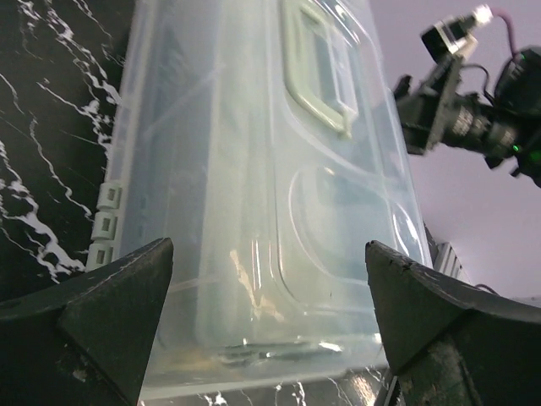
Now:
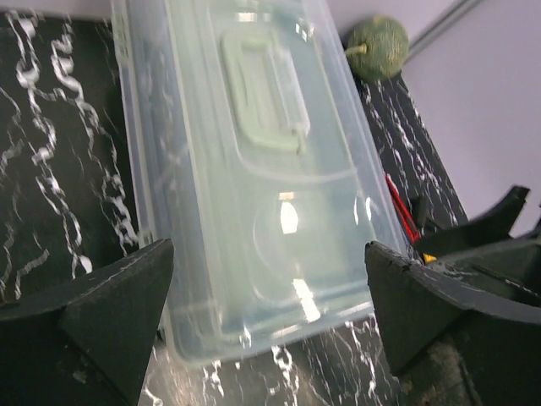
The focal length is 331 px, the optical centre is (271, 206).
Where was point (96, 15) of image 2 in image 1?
out of view
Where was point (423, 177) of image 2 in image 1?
hidden
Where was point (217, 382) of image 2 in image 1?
[223, 404]
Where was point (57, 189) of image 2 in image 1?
out of view
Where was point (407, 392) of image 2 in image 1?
on the gripper
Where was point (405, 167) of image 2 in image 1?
hidden
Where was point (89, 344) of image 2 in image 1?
on the gripper
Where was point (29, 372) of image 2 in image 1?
on the gripper
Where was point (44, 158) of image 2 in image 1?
out of view
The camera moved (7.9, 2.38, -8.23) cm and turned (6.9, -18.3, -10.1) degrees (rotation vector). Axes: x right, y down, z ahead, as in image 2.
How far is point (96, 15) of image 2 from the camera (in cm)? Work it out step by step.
Same point in image 1: out of view, so can't triangulate
Depth by eye ≈ 45.6 cm
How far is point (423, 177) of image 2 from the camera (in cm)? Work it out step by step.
Same point in image 1: hidden, so can't triangulate
Depth by eye ≈ 71.8 cm
